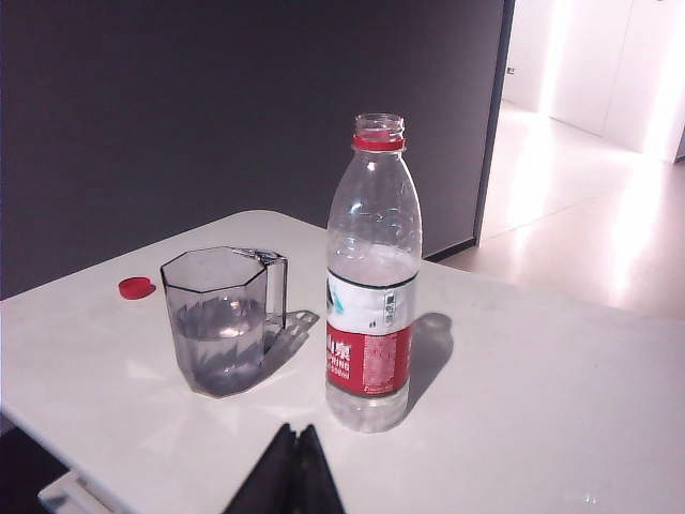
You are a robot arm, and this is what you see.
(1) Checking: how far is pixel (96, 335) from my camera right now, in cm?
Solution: About 47.4 cm
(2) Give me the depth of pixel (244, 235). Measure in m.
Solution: About 0.718 m
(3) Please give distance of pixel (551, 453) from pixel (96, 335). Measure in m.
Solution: About 0.414 m
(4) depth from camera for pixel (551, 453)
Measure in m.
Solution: About 0.353 m
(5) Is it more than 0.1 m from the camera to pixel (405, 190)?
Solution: Yes
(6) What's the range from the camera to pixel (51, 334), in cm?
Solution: About 47.4 cm
